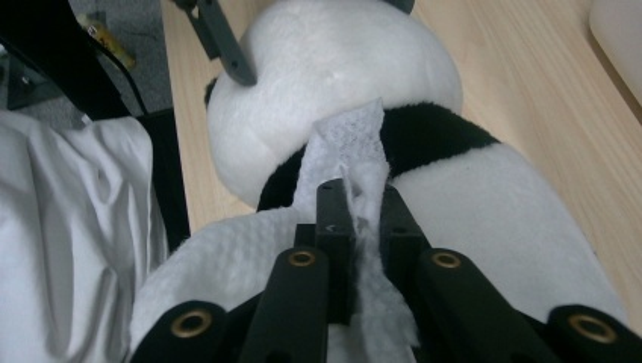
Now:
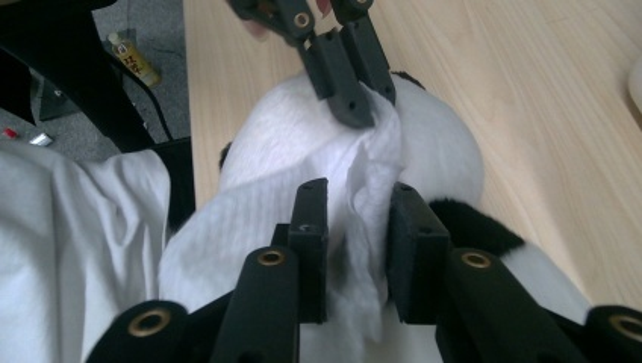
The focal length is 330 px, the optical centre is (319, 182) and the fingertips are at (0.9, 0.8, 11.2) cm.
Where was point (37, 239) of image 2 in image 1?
[18, 195]
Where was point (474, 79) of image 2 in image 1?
[447, 24]
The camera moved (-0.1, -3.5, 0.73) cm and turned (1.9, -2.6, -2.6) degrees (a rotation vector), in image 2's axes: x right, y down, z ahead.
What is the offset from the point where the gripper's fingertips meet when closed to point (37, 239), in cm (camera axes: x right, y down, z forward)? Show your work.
Same point in image 1: (18, 195)
Lens distortion: small
Corrected for the turn = (18, 195) rotated by (-1.9, 2.6, 2.6) degrees = (44, 192)
Disparity in y = 192 - 239 = -47 px
Pixels from centre = 192 - 182 = 10 px
Depth = (focal length · move down - pixels from centre · move ahead) / disparity = (330 · (-3.5) - 10 · 0.73) / (-47) = (-1155 - 7.3) / (-47) = -1162.3 / (-47) = 24.7 cm
Right of the camera ≈ -21.4 cm
Down from the camera ≈ 4.4 cm
Offset = (right, down, depth) - fingertips = (-21.4, 4.4, 24.7) - (0.9, 0.8, 11.2) = (-22.3, 3.6, 13.5) cm
If I closed now, would that point be between the fingertips? no
